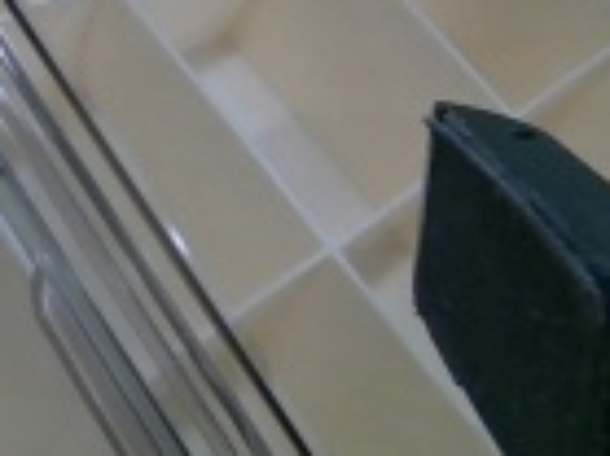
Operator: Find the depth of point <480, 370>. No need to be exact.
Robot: 96 mm.
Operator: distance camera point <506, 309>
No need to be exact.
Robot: 90 mm.
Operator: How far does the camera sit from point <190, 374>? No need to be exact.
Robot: 83 mm.
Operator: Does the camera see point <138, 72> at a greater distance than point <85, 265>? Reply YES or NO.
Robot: YES.
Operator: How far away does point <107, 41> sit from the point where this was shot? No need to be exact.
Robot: 175 mm.
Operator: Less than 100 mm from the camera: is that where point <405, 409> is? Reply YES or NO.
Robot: NO.
